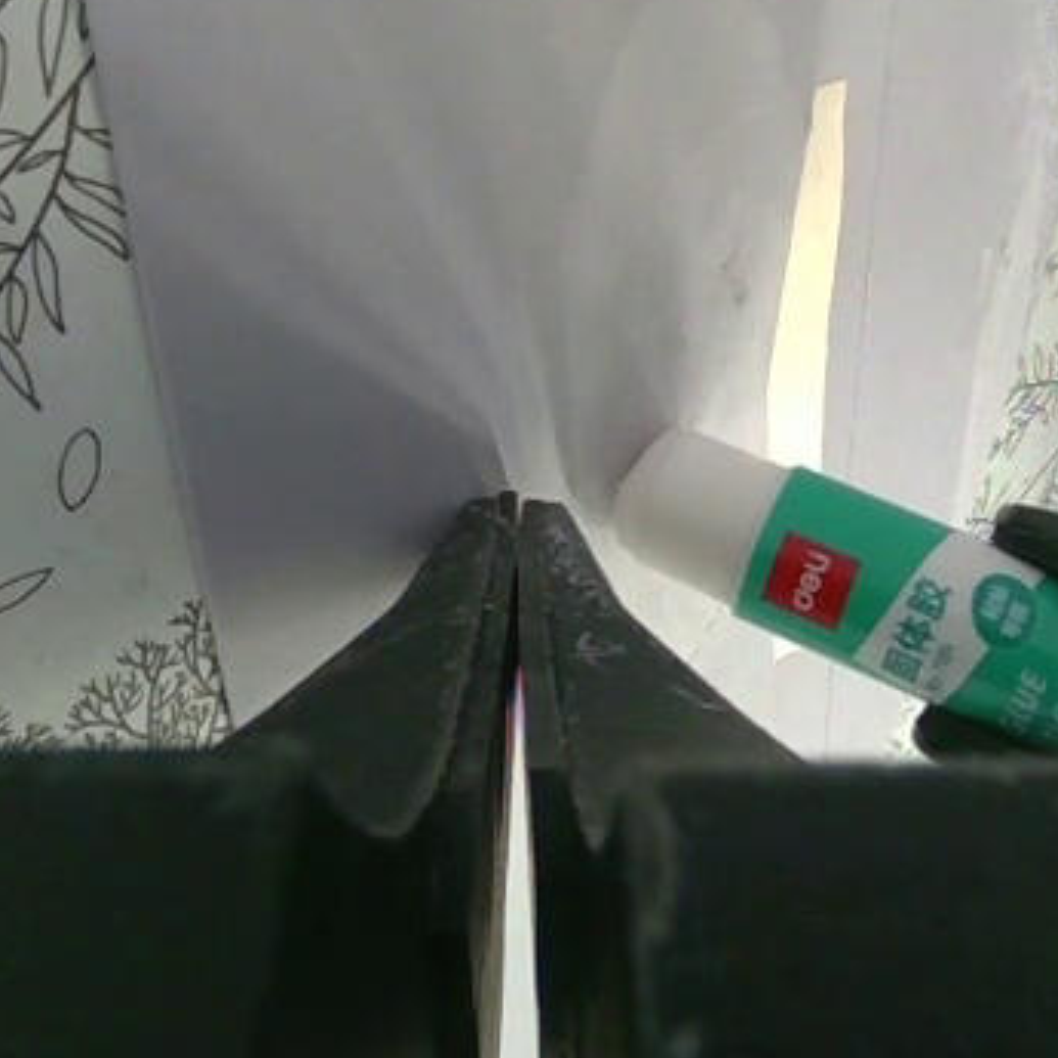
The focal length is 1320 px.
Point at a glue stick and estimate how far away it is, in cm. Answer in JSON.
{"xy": [887, 590], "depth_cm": 14.3}
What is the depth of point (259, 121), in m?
0.114
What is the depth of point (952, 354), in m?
0.225
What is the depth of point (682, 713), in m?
0.085
